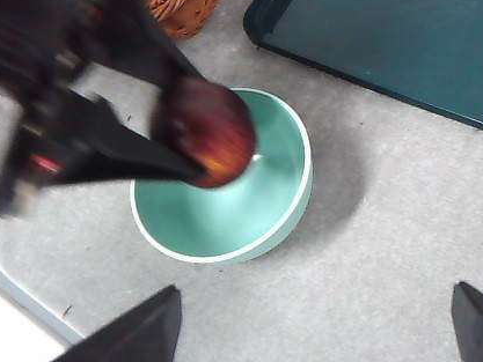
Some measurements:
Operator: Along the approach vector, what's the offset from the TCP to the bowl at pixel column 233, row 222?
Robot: Looks like 226 mm.
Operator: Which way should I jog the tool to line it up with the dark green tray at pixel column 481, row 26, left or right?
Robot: right
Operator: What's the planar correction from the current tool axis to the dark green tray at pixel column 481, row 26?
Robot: Move the gripper 120 mm right and 36 mm up.
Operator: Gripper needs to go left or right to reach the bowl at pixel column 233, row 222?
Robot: I'd say left.
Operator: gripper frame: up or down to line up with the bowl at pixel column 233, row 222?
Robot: To aim directly at the bowl at pixel column 233, row 222, the end effector must shift, in its own frame, down.
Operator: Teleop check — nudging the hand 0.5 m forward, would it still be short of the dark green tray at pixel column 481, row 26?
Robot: No.
